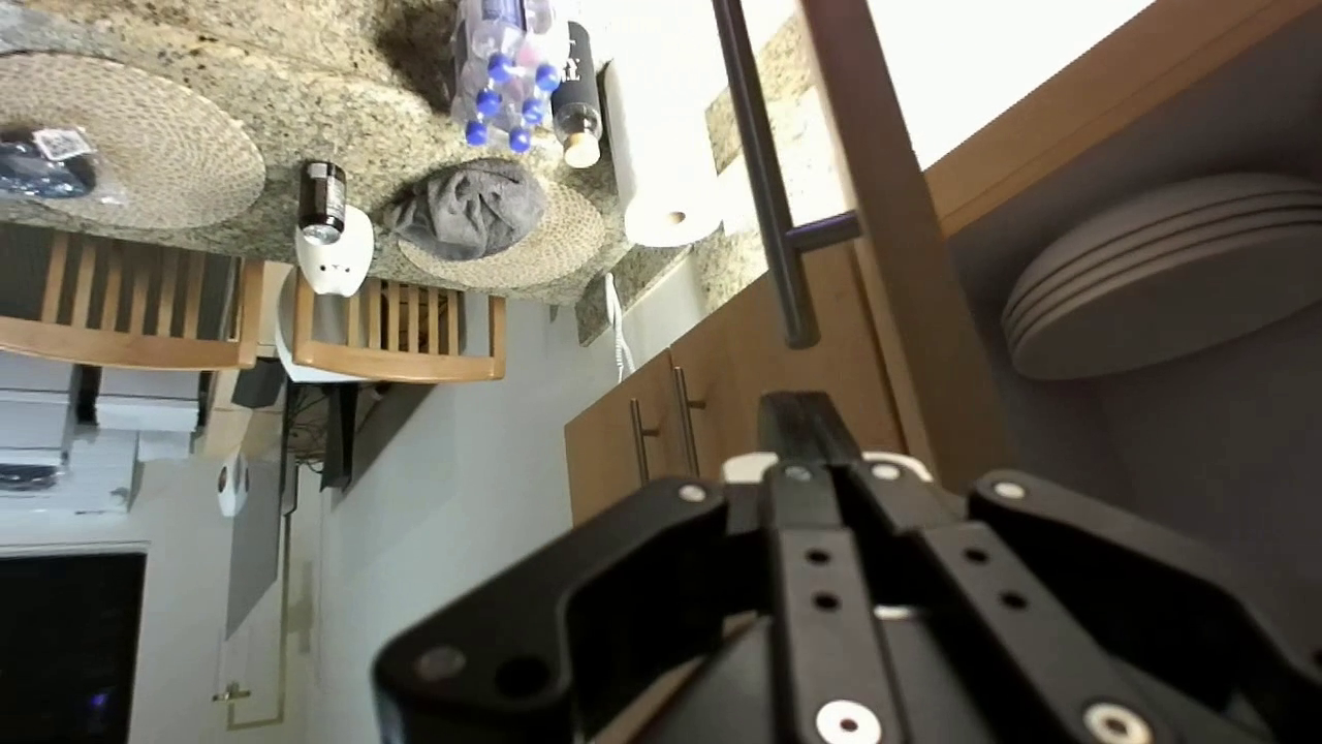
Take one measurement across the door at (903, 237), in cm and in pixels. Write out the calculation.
True size ≈ 2.2 cm
Endpoints: (857, 251), (941, 227)
Size in the image = sqrt((941 - 857)^2 + (251 - 227)^2) = 87 px
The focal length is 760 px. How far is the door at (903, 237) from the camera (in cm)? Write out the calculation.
Distance from the camera = focal length * true size / size in the image = 760 * 2.2 / 87 = 19.2 cm
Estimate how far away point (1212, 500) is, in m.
0.663
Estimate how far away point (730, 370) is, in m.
0.746
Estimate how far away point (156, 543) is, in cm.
375.7
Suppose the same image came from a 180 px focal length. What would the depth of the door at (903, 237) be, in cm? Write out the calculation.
Distance from the camera = focal length * true size / size in the image = 180 * 2.2 / 87 = 4.6 cm
